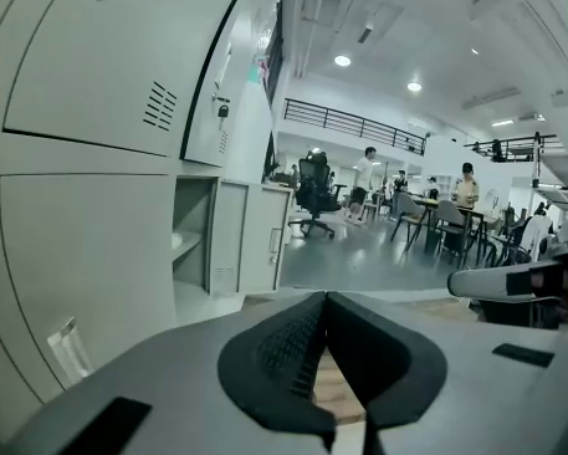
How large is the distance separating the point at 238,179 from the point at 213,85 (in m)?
0.36

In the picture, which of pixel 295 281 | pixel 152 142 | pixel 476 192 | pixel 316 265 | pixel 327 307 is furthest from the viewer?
pixel 476 192

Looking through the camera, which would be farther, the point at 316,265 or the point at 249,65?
the point at 316,265

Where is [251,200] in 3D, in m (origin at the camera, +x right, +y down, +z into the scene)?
(-0.112, -0.091, 0.649)

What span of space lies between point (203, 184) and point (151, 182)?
385 millimetres

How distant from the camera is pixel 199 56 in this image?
0.26 metres

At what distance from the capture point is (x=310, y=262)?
66.37 inches

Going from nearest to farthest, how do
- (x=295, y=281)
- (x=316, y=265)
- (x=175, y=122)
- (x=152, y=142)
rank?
(x=152, y=142) < (x=175, y=122) < (x=295, y=281) < (x=316, y=265)

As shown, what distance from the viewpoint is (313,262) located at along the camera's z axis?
5.572 ft

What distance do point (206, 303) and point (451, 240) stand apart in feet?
10.52

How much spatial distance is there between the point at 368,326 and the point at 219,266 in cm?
68.1

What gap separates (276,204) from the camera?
0.68 metres

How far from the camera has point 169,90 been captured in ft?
0.77

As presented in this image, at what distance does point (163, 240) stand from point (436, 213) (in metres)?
2.94

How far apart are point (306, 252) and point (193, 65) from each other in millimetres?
1777

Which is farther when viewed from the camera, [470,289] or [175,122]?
[175,122]

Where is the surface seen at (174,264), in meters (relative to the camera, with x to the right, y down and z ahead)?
(-0.432, 0.149, 0.720)

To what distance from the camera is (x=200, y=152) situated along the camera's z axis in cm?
36.9

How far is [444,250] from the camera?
2.42 m

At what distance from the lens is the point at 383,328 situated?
6.6 centimetres

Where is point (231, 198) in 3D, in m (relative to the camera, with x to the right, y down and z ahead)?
(-0.176, -0.095, 0.629)

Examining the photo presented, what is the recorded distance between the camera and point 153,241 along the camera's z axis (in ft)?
1.03

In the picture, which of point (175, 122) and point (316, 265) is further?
point (316, 265)
